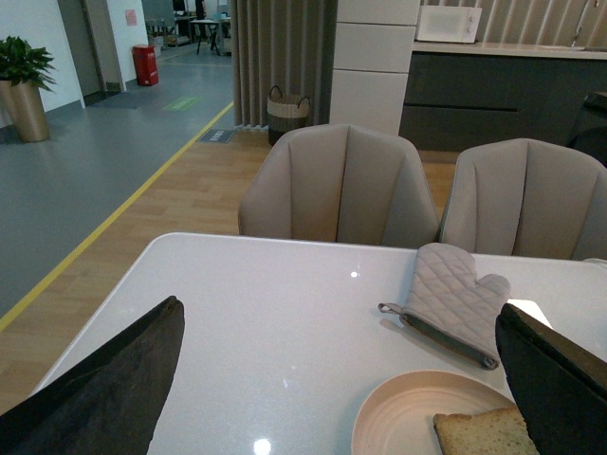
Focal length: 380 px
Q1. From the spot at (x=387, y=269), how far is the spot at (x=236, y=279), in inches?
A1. 11.0in

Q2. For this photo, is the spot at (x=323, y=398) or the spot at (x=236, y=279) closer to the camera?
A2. the spot at (x=323, y=398)

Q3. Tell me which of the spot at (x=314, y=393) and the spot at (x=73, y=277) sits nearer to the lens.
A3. the spot at (x=314, y=393)

